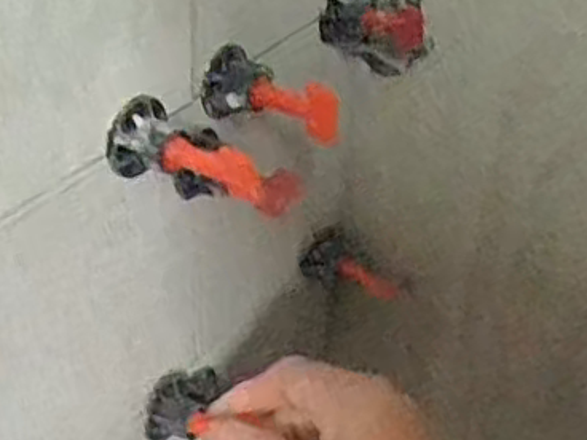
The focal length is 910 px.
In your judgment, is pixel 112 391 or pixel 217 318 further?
pixel 217 318

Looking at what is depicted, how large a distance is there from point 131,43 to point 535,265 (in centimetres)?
29.6

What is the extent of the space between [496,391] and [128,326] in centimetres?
29.1

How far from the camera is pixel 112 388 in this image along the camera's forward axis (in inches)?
15.60

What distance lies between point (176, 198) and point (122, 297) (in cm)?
4.8

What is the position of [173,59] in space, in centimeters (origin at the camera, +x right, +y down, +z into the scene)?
(-4.8, -6.4, 36.2)

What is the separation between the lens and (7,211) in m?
0.307

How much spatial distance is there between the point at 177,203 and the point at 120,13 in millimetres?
100

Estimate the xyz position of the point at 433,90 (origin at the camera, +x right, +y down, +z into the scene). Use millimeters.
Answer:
(76, -71, 504)

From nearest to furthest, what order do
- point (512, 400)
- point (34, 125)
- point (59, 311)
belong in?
point (34, 125) < point (59, 311) < point (512, 400)

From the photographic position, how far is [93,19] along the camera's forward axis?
12.31 inches

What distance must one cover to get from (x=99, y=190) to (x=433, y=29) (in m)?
0.224

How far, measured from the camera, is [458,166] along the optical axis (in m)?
0.523

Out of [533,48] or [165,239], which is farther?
[533,48]

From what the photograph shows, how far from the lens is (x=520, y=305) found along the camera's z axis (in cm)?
55.4

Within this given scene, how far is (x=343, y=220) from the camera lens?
0.563 metres

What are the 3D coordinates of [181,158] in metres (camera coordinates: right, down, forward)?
(-0.043, -0.023, 0.344)

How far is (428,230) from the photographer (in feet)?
1.815

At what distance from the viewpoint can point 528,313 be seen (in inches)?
21.86

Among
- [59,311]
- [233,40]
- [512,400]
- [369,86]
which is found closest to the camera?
[59,311]

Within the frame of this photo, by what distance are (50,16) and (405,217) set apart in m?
0.306

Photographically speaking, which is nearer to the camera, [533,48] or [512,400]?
[533,48]

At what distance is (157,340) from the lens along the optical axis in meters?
0.419
